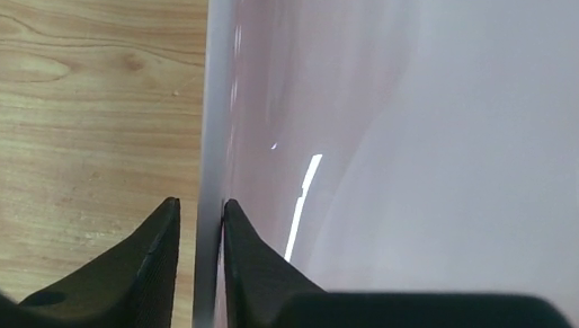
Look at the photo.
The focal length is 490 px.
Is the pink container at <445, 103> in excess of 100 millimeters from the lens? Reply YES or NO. YES
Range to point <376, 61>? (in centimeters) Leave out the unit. 22.0
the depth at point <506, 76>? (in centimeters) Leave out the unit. 22.9
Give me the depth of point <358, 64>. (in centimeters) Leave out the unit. 22.0
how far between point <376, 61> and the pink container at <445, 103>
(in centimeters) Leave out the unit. 3.7
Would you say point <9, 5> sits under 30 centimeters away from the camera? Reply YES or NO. YES
